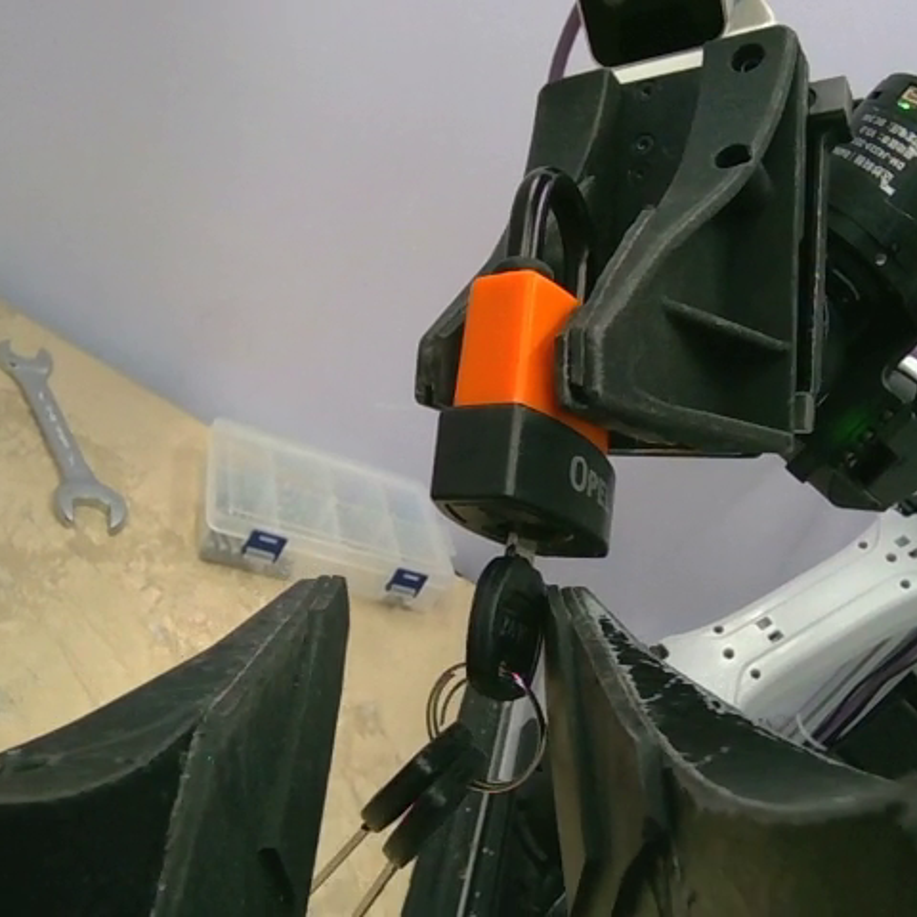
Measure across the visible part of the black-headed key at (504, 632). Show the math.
Actual size ~ 2.4 cm
Edges: (493, 699), (517, 554)
Apparent size = sqrt((517 - 493)**2 + (699 - 554)**2) = 147 px
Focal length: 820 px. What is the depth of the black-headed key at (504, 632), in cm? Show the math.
Distance from the camera = focal length * actual size / apparent size = 820 * 2.4 / 147 = 13.4 cm
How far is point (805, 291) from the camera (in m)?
0.20
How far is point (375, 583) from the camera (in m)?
0.64
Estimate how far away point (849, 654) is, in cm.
47.6
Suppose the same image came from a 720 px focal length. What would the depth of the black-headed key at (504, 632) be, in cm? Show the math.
Distance from the camera = focal length * actual size / apparent size = 720 * 2.4 / 147 = 11.8 cm
